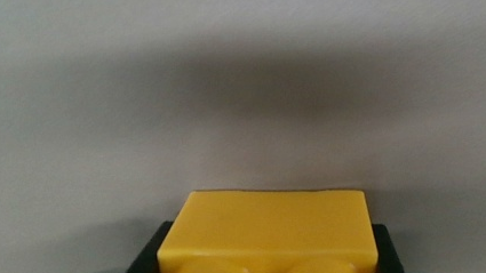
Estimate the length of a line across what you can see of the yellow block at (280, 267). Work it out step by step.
Actual size ≈ 6.0 cm
Endpoints: (160, 267), (374, 267)
Apparent size = 374 - 160 = 214 px
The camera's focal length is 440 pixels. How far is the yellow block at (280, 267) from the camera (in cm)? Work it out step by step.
Distance from the camera = focal length · actual size / apparent size = 440 · 6.0 / 214 = 12.3 cm
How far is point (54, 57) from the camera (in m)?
0.148
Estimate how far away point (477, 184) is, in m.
0.157
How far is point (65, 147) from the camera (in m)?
0.154
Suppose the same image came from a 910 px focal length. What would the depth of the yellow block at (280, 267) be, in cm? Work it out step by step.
Distance from the camera = focal length · actual size / apparent size = 910 · 6.0 / 214 = 25.5 cm
